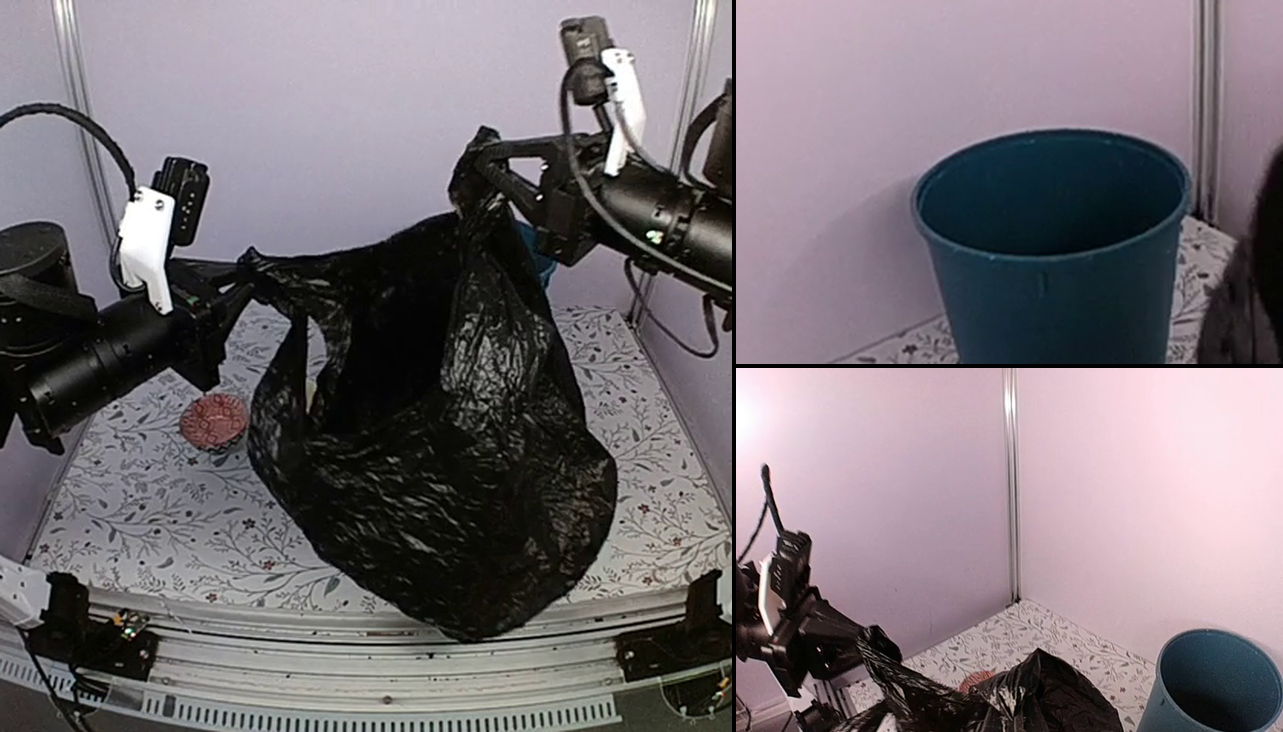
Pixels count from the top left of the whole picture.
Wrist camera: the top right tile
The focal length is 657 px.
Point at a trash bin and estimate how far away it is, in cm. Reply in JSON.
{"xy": [1052, 274], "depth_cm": 47.7}
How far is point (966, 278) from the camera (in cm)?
50.5
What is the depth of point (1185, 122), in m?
1.01
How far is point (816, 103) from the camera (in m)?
0.66
